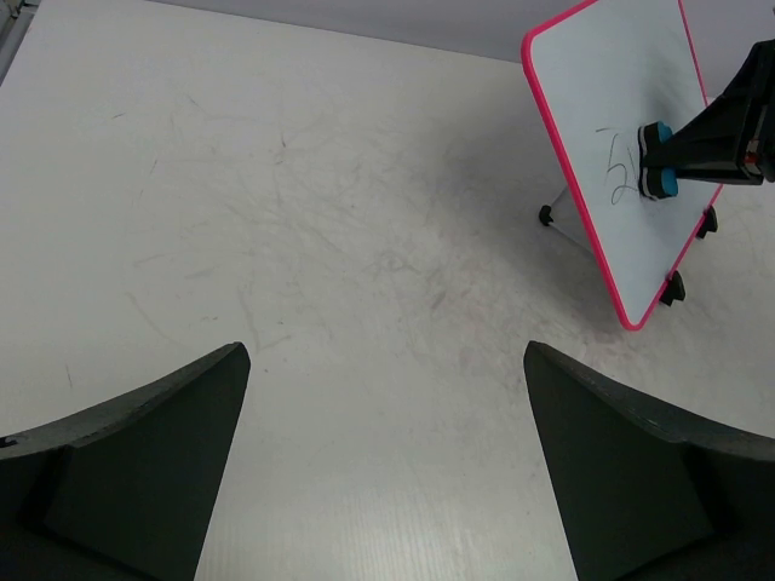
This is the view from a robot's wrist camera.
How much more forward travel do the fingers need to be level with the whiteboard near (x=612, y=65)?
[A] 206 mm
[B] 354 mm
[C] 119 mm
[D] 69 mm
B
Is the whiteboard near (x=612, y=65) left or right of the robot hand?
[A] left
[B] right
B
